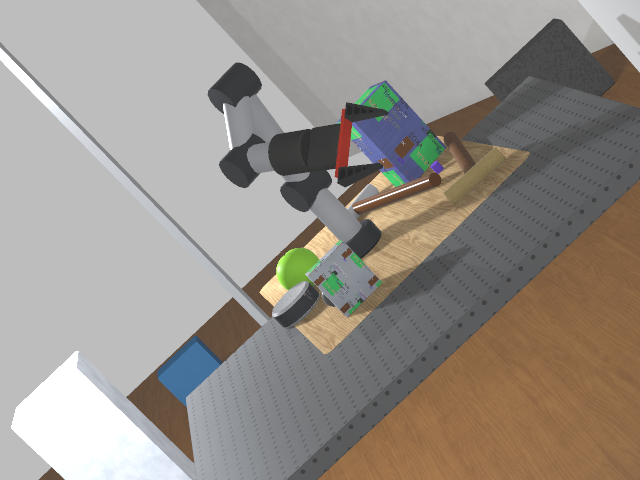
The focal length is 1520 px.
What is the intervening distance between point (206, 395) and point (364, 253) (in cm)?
37.3

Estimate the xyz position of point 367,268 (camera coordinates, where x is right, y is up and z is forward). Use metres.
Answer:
(0.074, -0.044, 2.370)

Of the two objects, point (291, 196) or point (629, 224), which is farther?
point (629, 224)

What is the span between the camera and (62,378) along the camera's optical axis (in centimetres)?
371.0

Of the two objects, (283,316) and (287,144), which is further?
(283,316)

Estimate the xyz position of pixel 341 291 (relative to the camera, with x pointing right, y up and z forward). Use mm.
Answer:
(33, -80, 2366)

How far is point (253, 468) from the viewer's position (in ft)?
7.04

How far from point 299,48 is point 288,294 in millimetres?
4700

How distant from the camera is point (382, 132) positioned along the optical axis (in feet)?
8.83

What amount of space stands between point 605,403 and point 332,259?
53.33 inches

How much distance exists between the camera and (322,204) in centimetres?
256.4

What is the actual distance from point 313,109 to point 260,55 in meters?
0.37

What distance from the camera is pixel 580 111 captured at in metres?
2.31

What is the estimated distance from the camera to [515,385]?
395.6cm

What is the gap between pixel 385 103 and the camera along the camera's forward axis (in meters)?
2.70

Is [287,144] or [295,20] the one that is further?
[295,20]

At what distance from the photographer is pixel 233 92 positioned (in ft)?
8.04
